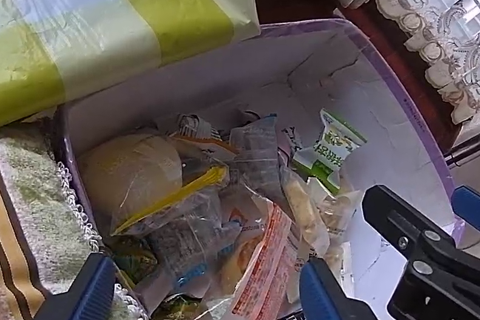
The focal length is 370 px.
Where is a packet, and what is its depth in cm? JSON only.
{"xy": [321, 161], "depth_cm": 36.0}
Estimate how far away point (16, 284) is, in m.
0.09
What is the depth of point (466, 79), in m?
1.27
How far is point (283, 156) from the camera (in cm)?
34.9
